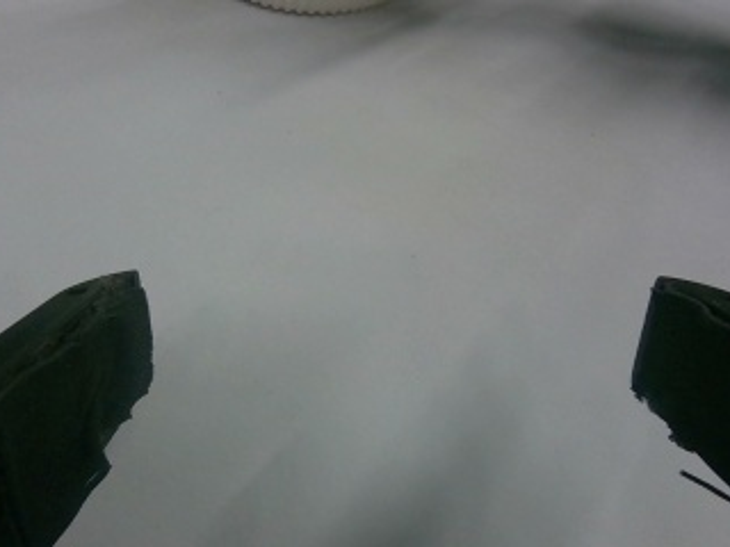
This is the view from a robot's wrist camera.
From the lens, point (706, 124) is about 293 mm away.
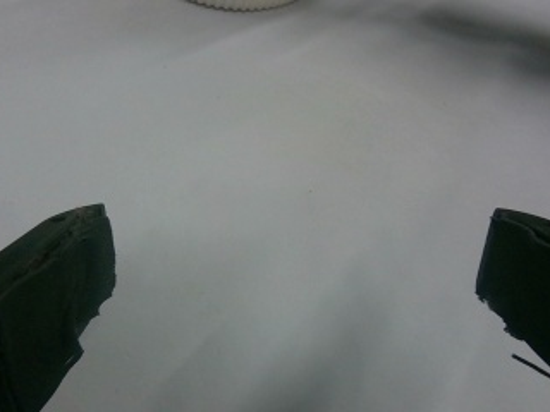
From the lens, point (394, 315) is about 154 mm away.
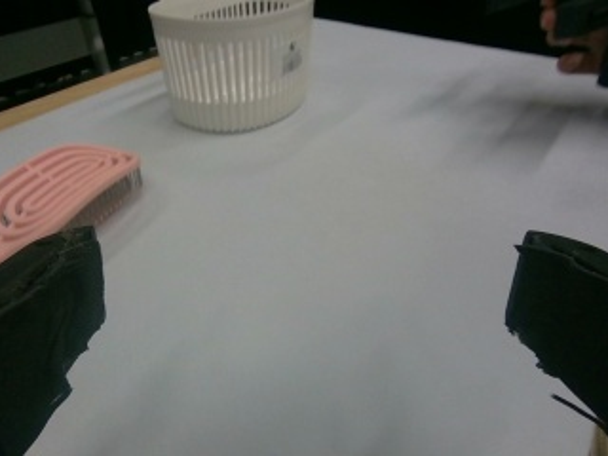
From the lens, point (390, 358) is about 211 mm away.
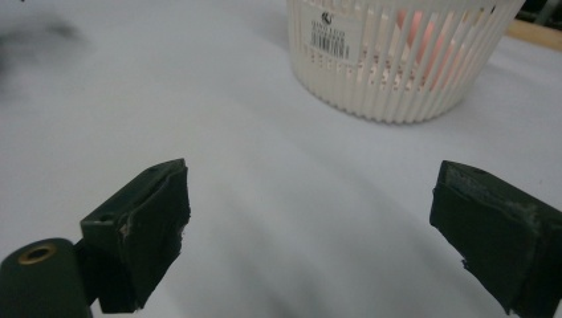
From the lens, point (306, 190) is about 176 mm away.
